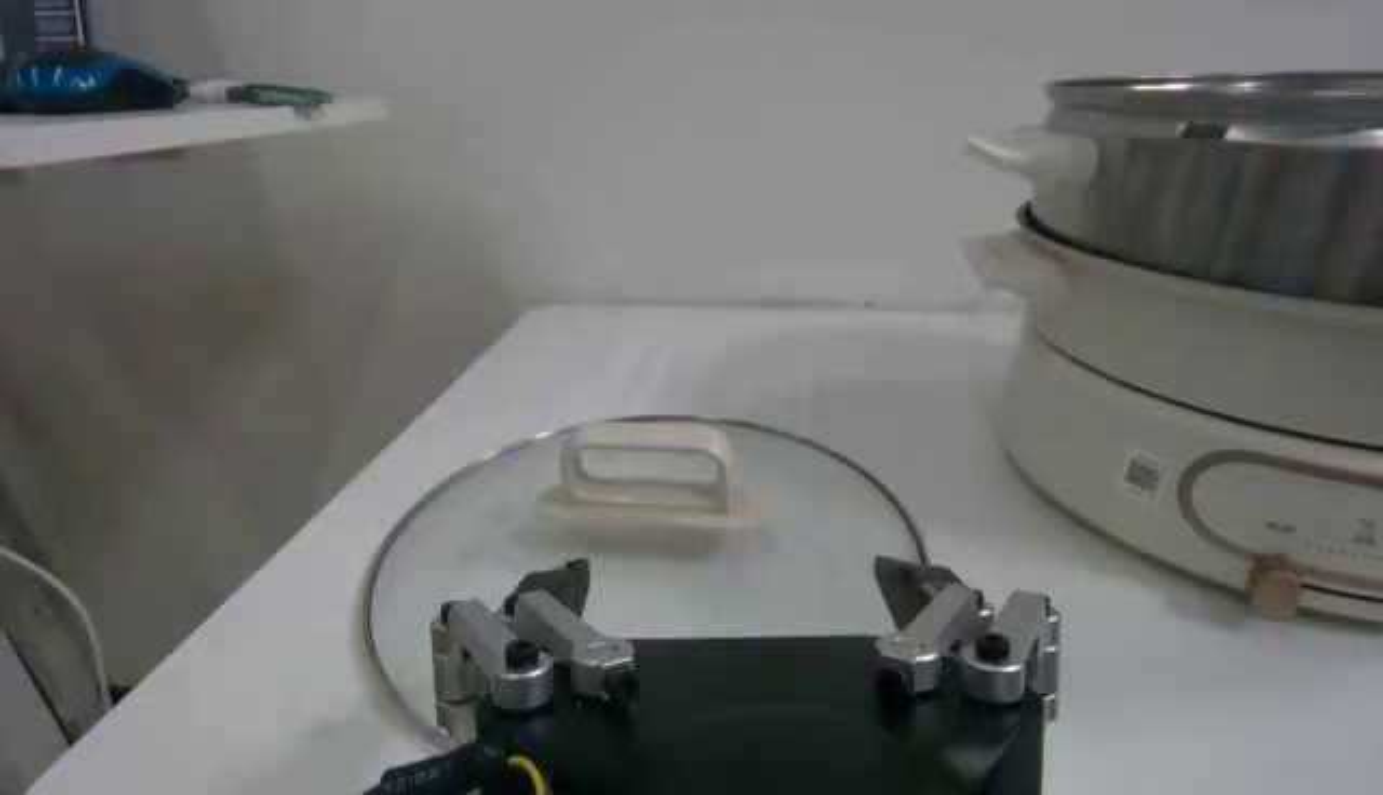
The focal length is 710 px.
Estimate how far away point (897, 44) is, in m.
0.626
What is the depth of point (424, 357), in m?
0.821
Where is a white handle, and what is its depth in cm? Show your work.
Pixel: (1053, 158)
Edge pixels: (975, 157), (1096, 157)
Span in pixels = 1096 - 975 = 121 px
True span ≈ 5.5 cm
Depth = focal length · true span / span in pixels = 710 · 5.5 / 121 = 32.3 cm
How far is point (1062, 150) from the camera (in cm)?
33.5
